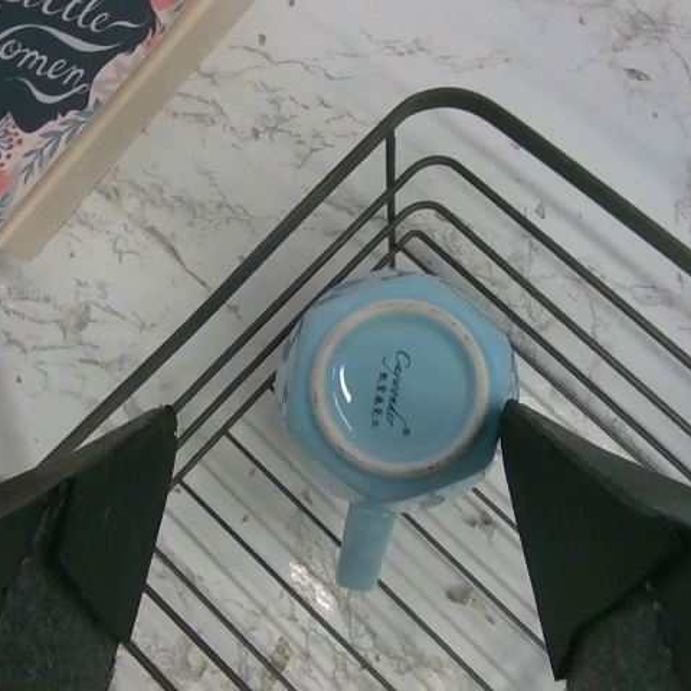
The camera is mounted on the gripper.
- How far past the fingertips, in the pointing direction, is the light blue mug at (398, 377) (inches)? Leave out the unit.
= 0.4
- Sideways, where's the light blue mug at (398, 377) compared to the fingertips (inches)?
= right: 0.6
